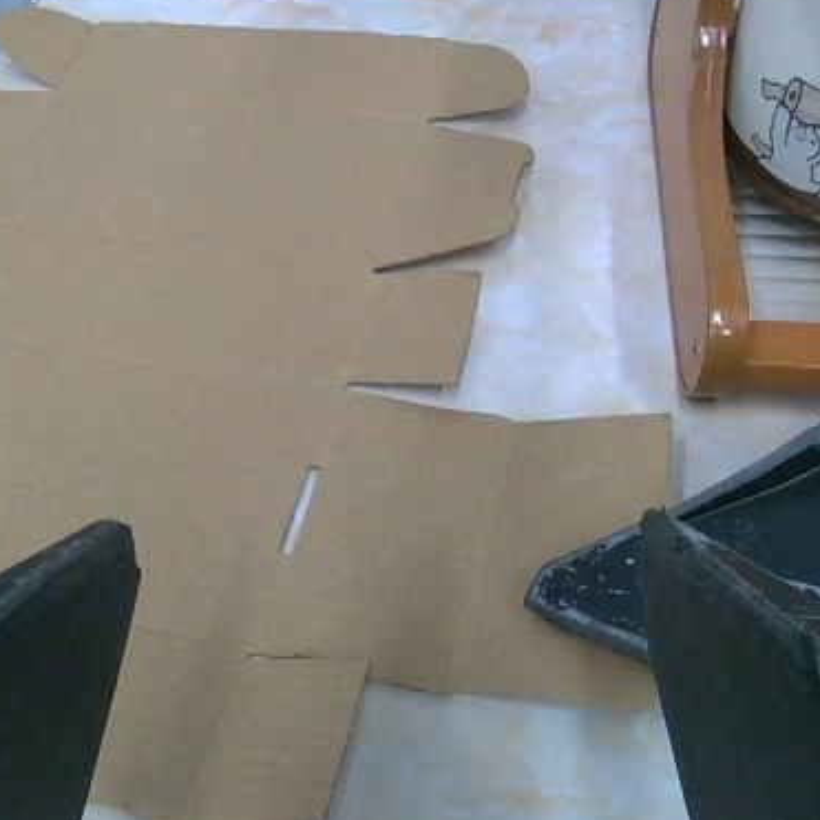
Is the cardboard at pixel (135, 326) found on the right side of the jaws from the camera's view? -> No
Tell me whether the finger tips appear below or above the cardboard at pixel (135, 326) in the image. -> Below
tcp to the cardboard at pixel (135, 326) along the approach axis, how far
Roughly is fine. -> Roughly 14cm
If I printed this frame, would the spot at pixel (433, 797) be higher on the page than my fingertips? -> No
